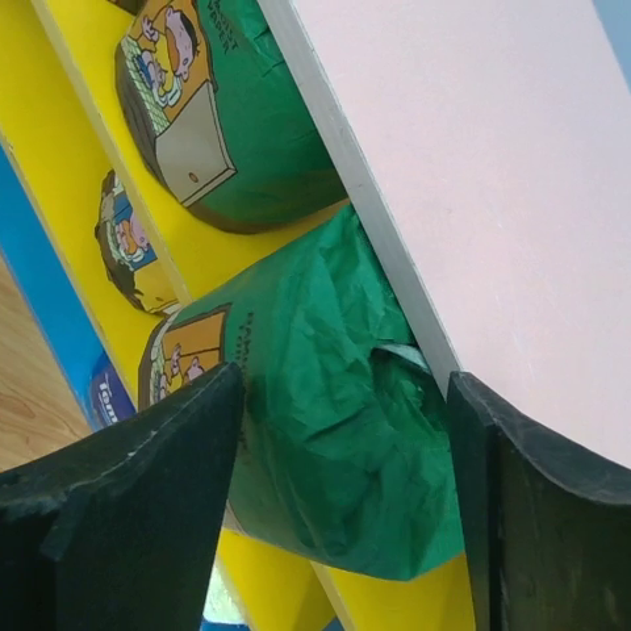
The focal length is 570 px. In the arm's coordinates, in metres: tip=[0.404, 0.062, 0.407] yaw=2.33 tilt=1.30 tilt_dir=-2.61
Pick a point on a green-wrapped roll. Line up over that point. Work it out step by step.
Green-wrapped roll: pixel (339, 434)
Going straight down, the gripper lands at: (342, 380)
Error right in the image ≈ 0.000 m
Error up in the image ≈ -0.014 m
Image right, in the arm's axes = (cos(yaw), sin(yaw)) = (cos(2.33), sin(2.33)) = (-0.688, 0.725)
Image up, in the arm's axes = (-sin(yaw), cos(yaw)) = (-0.725, -0.688)
Move = error right × image right + error up × image up = 0.000 × (-0.688, 0.725) + (-0.014) × (-0.725, -0.688) = (0.010, 0.010) m
Goal = tip + move = (0.404, 0.062) + (0.010, 0.010) = (0.414, 0.072) m
Length of the move = √(0.010² + 0.010²) = 0.014 m
Lined up before the move (within 0.02 m)? 0.014 < 0.02, so yes
